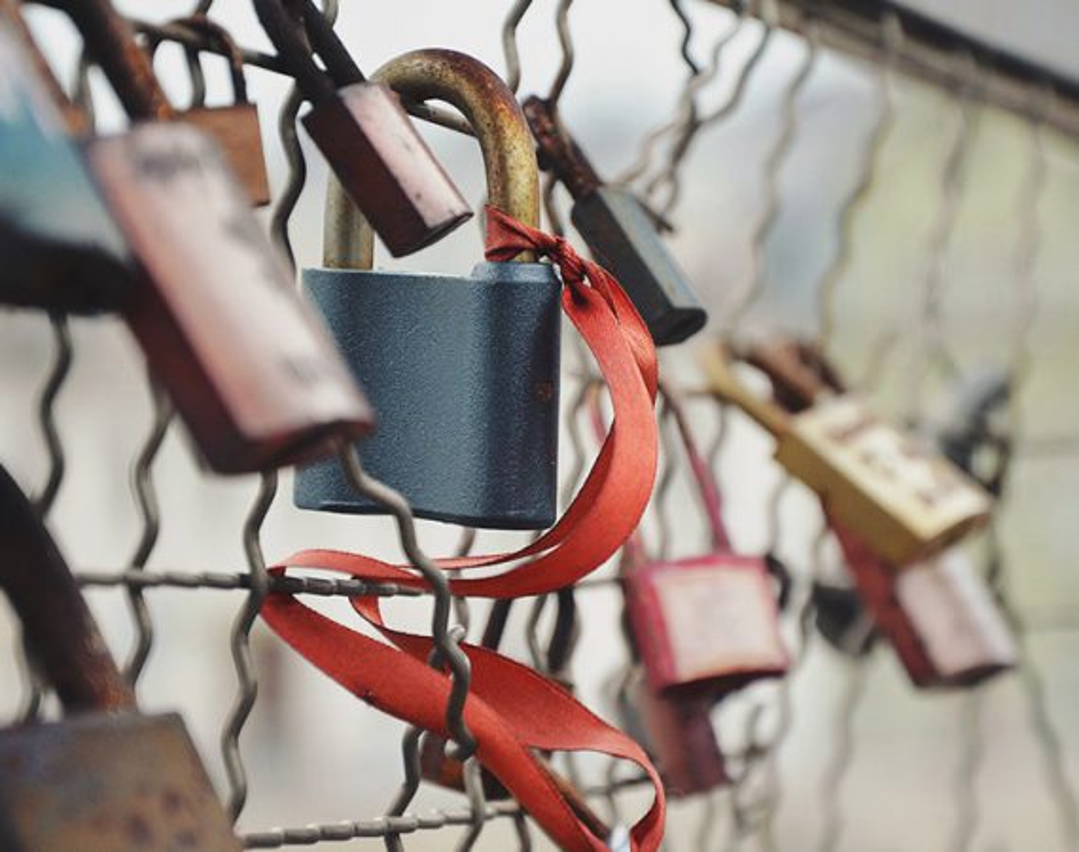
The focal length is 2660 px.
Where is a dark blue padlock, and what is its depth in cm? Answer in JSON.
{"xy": [451, 337], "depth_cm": 38.5}
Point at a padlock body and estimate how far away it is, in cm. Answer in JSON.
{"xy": [220, 305], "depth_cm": 28.4}
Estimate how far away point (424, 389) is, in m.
0.387
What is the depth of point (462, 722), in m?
0.370
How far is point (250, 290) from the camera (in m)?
0.286
